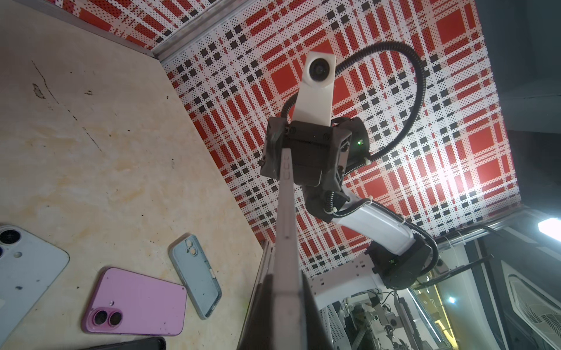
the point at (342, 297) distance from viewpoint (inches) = 17.8
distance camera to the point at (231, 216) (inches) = 25.0
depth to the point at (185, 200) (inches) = 18.6
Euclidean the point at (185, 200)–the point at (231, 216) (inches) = 7.5
